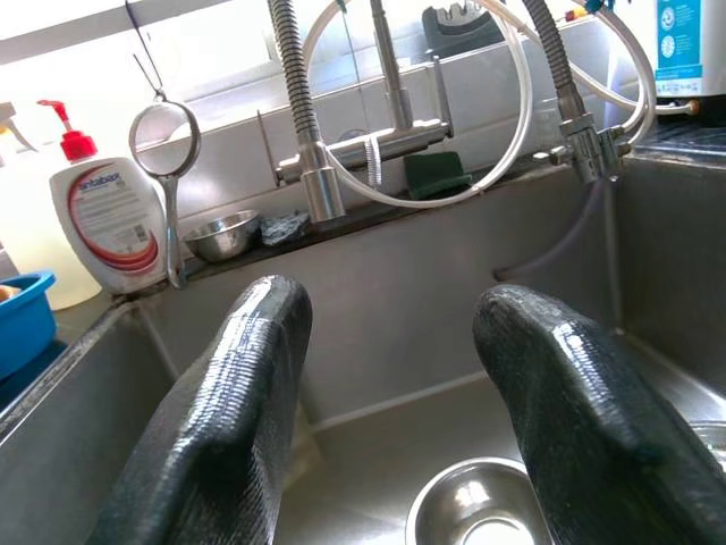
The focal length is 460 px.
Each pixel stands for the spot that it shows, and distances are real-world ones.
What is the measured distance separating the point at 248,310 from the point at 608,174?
0.365 metres

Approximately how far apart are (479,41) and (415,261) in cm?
26.7

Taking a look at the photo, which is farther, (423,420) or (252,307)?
(423,420)

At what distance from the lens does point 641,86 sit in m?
0.383

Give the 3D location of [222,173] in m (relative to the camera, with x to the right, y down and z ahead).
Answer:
(-0.161, -0.109, 0.492)

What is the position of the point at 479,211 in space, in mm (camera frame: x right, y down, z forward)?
(117, -65, 486)

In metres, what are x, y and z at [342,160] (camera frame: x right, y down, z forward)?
(-0.029, -0.114, 0.460)

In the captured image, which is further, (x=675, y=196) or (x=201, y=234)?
(x=201, y=234)

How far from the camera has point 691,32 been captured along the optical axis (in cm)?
41.8

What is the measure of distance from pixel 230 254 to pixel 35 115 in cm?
22.8

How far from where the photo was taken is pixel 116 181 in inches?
17.01

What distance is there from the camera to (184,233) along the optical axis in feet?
1.622

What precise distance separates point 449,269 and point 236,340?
1.478 ft

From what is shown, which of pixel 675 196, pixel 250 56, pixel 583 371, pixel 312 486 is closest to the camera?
pixel 583 371

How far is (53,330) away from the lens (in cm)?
36.9

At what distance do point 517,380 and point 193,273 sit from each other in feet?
1.444

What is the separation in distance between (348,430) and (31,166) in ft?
1.424

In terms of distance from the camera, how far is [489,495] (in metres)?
0.387

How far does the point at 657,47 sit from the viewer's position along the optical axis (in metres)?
0.469

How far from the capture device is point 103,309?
44.1cm

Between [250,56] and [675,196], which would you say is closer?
[675,196]

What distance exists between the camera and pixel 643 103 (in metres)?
0.377

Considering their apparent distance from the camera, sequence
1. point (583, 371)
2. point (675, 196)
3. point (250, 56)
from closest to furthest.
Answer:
point (583, 371) → point (675, 196) → point (250, 56)
